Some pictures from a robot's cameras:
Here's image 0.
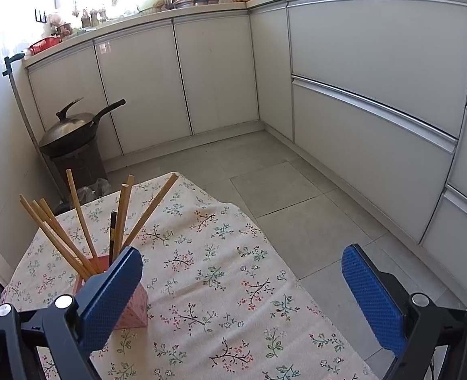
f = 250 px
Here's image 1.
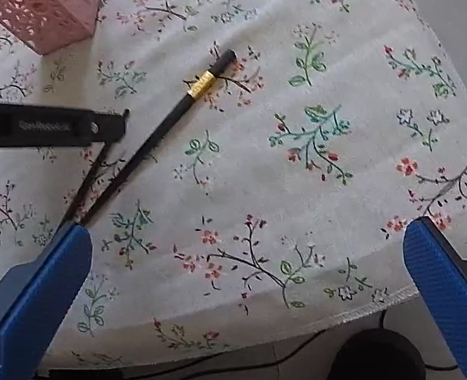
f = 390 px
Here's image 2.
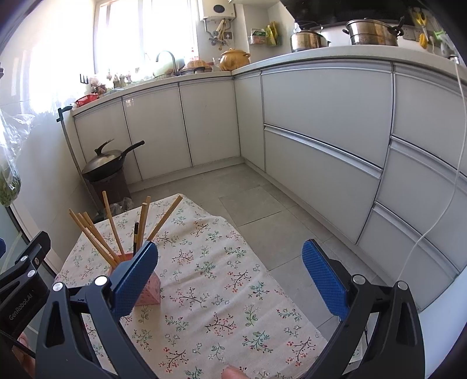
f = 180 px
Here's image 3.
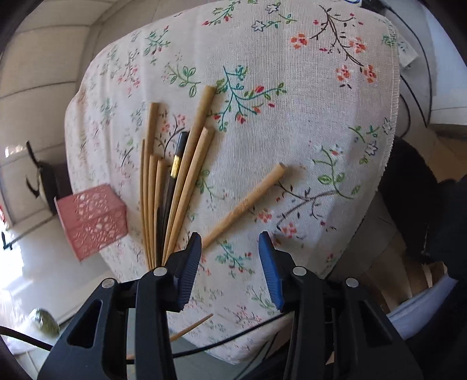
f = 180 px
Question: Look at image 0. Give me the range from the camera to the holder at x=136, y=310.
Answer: It's roughly 30.6 cm from the lens.

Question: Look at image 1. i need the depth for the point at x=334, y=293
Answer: Its depth is about 20.0 cm.

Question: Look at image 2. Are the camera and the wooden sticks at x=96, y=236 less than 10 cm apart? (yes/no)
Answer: no

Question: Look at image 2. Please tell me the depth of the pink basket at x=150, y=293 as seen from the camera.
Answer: Estimated at 28.2 cm.

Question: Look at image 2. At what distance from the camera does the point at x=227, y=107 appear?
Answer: The depth is 122.5 cm.

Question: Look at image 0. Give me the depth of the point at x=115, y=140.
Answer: 120.6 cm or so.

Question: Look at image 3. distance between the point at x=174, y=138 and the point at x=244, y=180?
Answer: Looks like 7.3 cm.

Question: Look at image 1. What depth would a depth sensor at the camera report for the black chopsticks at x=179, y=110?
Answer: Estimated at 25.1 cm.

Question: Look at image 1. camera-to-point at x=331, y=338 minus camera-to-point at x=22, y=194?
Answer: The point at x=331, y=338 is 15.6 cm farther back.

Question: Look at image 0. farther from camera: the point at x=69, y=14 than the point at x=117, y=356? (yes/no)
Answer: yes

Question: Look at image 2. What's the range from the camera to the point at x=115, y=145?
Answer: Maybe 103.7 cm.

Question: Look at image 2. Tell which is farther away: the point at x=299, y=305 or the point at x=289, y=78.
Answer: The point at x=289, y=78 is more distant.

